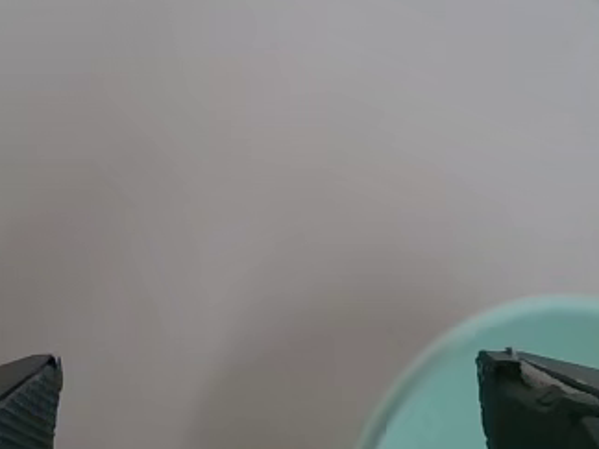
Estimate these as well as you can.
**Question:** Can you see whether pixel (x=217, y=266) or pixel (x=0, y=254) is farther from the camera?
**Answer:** pixel (x=217, y=266)

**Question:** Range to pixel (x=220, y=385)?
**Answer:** around 6.7 inches

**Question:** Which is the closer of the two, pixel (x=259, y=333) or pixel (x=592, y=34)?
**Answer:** pixel (x=259, y=333)

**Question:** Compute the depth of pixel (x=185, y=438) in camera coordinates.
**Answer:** around 6.2 inches

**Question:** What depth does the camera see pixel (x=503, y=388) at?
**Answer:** around 3.7 inches

